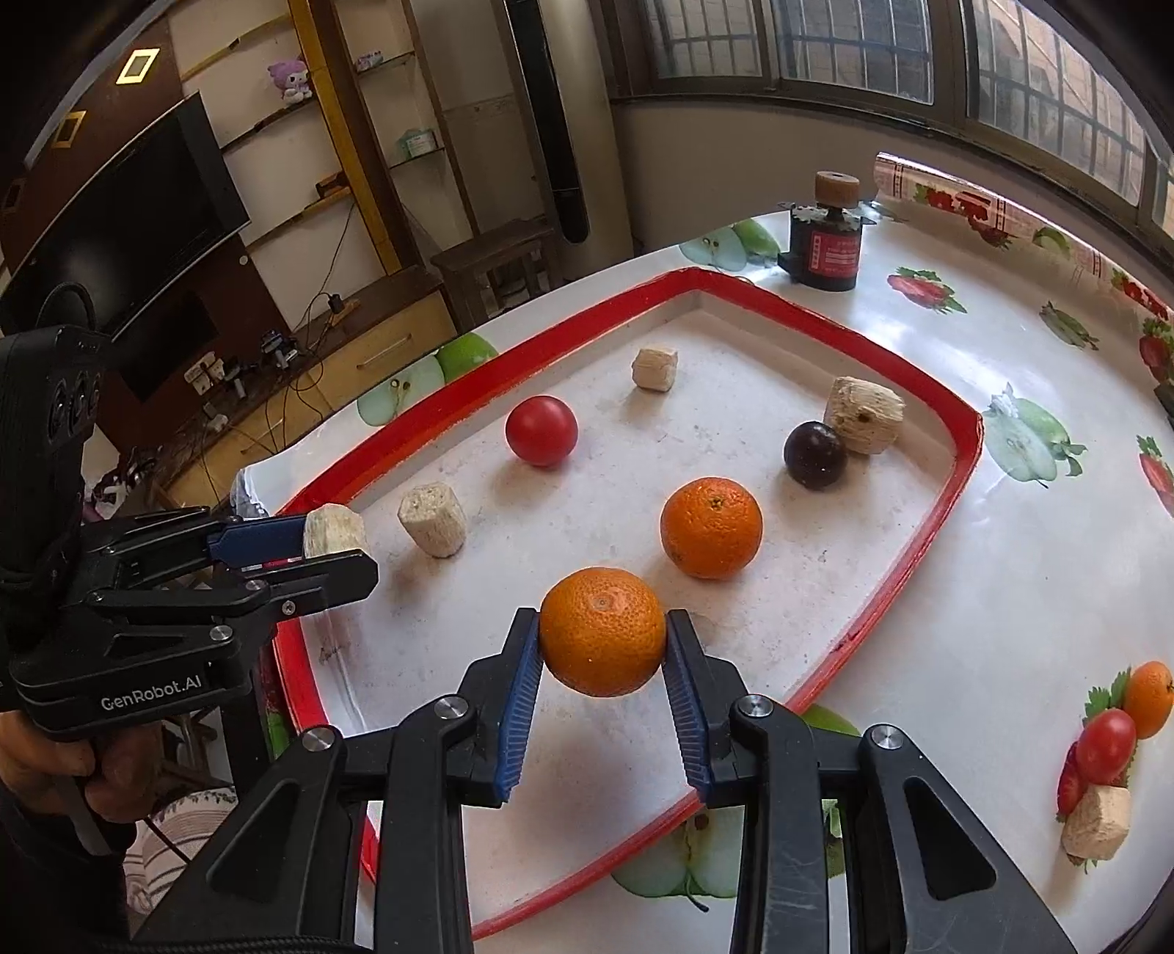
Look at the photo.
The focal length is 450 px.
Along the camera axes (x right, y up, z backward), how far is the beige chunk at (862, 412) from the camera in each direction? Give signed values in millimeters.
=> (109, 39, -161)
